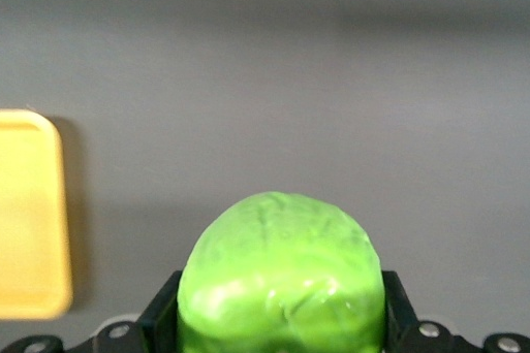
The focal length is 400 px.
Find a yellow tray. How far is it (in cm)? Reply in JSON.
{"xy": [19, 236], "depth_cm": 52.4}
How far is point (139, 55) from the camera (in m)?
0.498
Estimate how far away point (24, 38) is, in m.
0.498
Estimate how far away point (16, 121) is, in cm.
48.5
